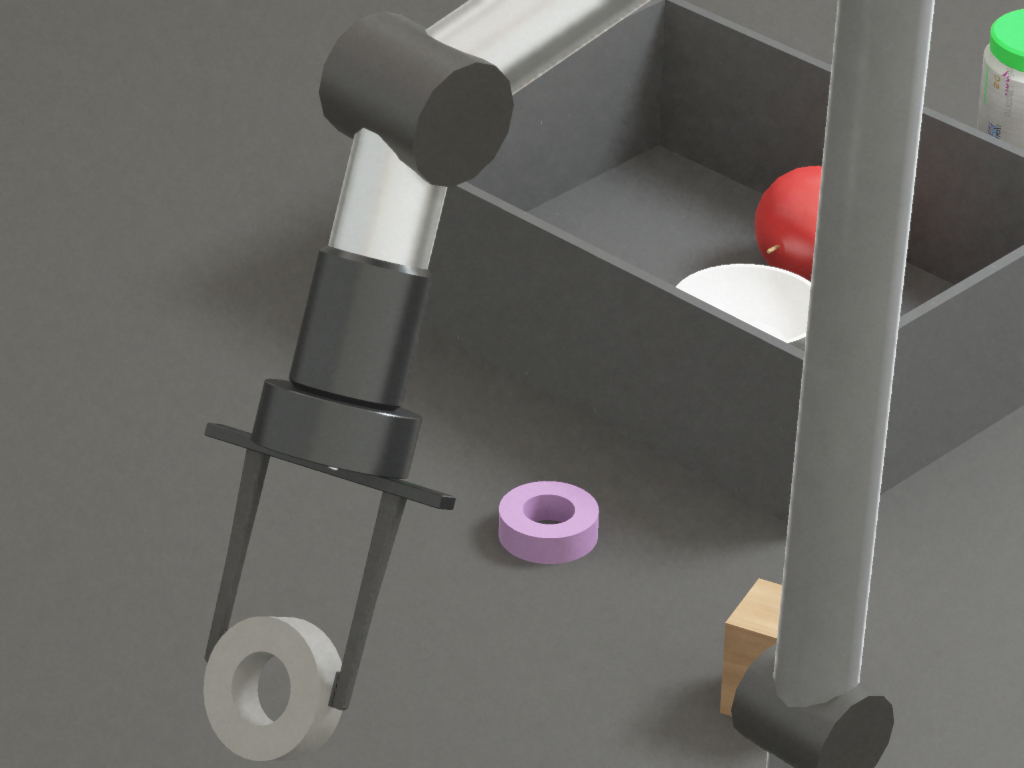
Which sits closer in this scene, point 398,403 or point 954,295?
point 398,403

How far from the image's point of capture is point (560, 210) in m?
2.574

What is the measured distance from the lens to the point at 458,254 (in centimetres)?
239.1

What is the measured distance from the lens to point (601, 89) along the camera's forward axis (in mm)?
2579

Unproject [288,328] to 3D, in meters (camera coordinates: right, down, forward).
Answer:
(-0.148, -0.037, 2.443)

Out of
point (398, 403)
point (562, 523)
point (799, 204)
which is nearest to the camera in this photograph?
point (398, 403)

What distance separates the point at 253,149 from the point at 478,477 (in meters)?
0.445

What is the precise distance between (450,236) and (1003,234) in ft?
1.216

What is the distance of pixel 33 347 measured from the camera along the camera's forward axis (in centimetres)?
241.8

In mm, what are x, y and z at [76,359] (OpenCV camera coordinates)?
(-284, -16, 2407)

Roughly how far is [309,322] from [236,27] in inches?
49.46

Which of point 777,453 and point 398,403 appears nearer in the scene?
point 398,403

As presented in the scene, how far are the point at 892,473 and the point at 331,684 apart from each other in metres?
0.778

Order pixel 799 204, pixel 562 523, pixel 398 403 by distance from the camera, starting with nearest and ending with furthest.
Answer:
1. pixel 398 403
2. pixel 562 523
3. pixel 799 204

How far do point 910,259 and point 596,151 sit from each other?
9.52 inches

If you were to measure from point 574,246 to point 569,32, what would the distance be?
2.388 feet

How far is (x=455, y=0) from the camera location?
2.848 meters

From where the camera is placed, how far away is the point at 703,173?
262.1cm

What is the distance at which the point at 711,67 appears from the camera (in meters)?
2.585

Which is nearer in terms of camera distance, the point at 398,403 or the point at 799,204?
the point at 398,403

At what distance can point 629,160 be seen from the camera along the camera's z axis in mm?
2635

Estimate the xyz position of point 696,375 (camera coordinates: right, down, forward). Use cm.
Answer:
(11.4, -0.5, 227.1)

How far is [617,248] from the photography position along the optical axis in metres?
2.532
